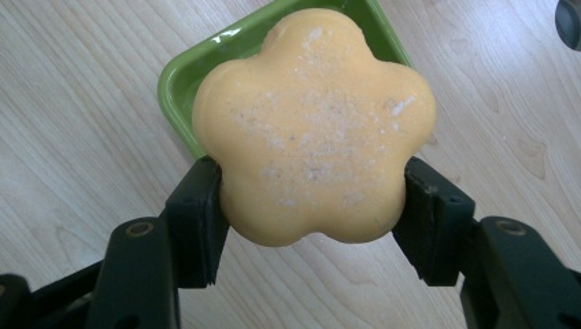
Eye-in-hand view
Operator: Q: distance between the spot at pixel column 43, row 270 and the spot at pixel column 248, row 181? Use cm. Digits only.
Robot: 17.0
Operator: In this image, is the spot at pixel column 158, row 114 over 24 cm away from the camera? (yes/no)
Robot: No
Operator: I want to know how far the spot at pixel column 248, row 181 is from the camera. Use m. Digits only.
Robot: 0.071
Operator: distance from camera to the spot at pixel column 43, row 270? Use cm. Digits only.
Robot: 16.6
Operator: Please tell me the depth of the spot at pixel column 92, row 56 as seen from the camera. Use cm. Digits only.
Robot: 16.8
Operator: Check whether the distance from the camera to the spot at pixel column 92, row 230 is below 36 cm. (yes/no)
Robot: Yes
